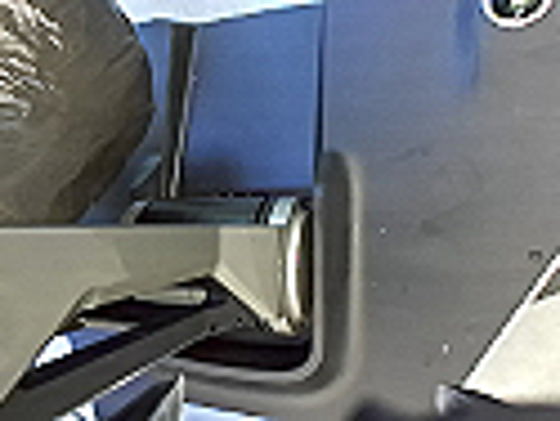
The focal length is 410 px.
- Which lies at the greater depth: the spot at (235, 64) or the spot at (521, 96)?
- the spot at (235, 64)
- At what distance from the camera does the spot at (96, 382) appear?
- 17.9 cm
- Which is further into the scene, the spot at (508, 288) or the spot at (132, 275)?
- the spot at (508, 288)
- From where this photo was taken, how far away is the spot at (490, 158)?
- 36.7 cm
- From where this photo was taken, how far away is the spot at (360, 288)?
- 37.6 cm
